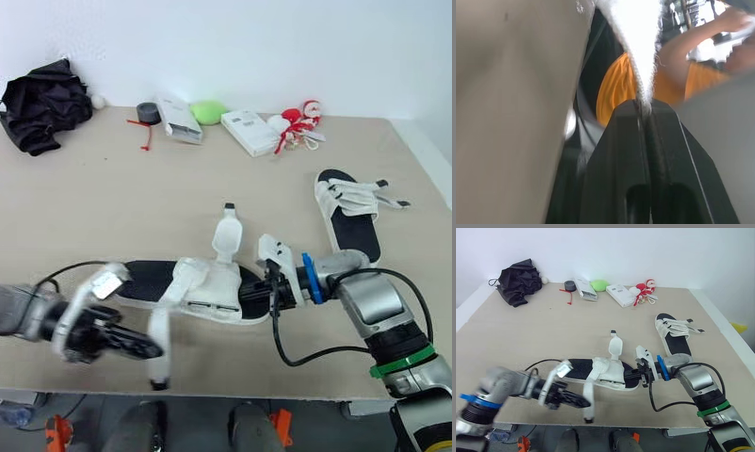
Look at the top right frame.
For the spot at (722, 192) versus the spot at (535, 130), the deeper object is the spot at (535, 130).
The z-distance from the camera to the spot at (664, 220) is sixty-three millimetres.
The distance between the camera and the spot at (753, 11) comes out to three hundred six millimetres.
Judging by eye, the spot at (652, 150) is sixty-seven millimetres from the camera.
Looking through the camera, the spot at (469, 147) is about one hundred seven millimetres away.
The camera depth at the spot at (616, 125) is seventy-two millimetres.
